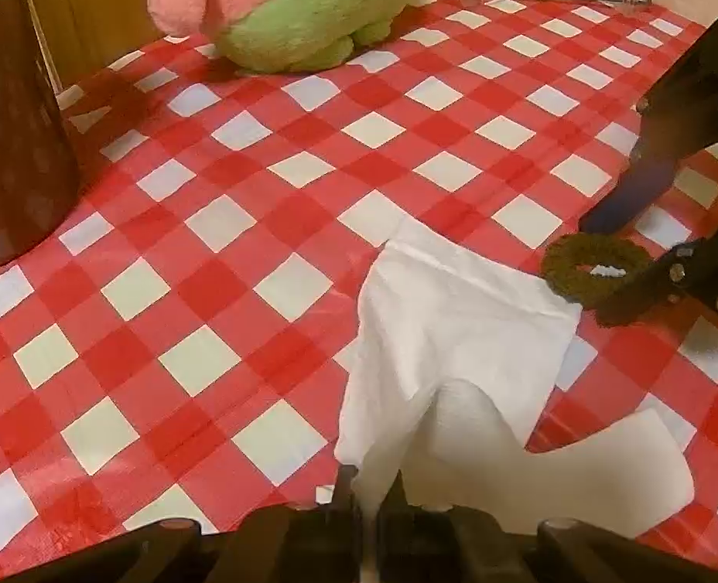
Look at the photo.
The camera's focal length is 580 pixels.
Is distance camera to the white cloth at pixel x=456, y=331 smaller than 10 centimeters? Yes or no? no
Is distance camera to the table at pixel x=203, y=191 smaller than 20 centimeters? Yes or no? no
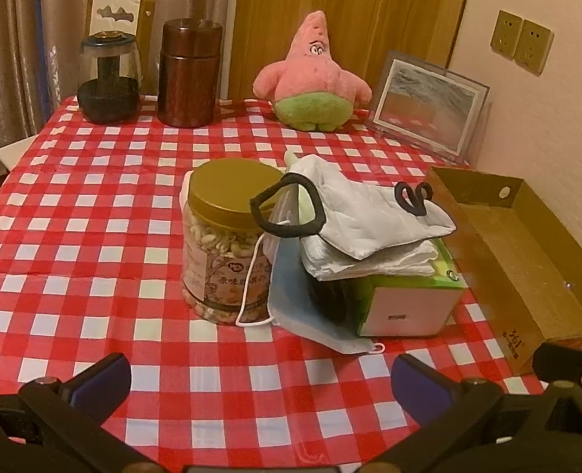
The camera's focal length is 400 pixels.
Is distance camera to the green tissue box at pixel x=403, y=304 smaller than 59 centimeters? Yes or no? yes
Is distance camera to the gold lid at pixel x=234, y=186 smaller than 66 centimeters? Yes or no? yes
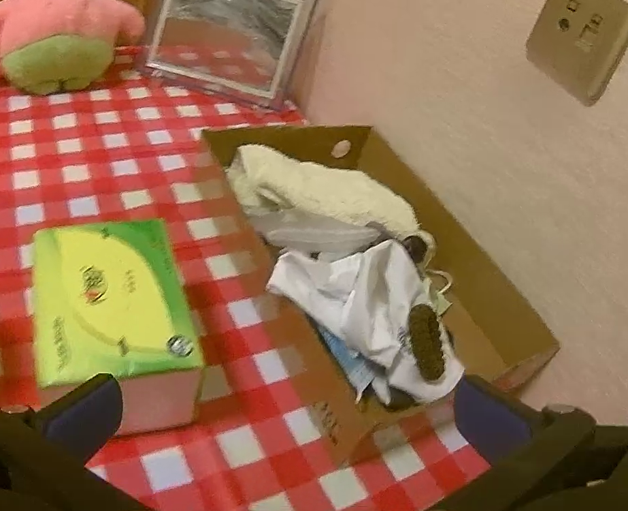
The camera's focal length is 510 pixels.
Is distance camera to the pink star plush at pixel x=54, y=21 smaller than 100 centimeters? Yes or no? yes
Is distance camera to the cream towel at pixel x=328, y=189 smaller than 30 centimeters? Yes or no? no
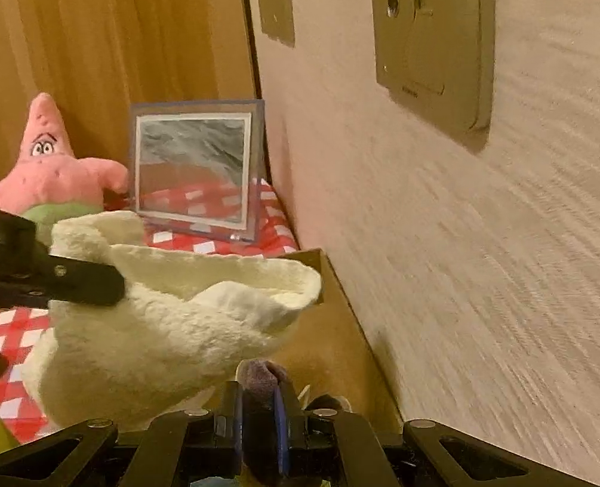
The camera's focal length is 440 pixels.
Is distance camera to the point at x=327, y=206 smaller than 87 centimeters? Yes or no? yes
Is distance camera to the point at x=298, y=51 smaller than 60 centimeters? Yes or no? yes
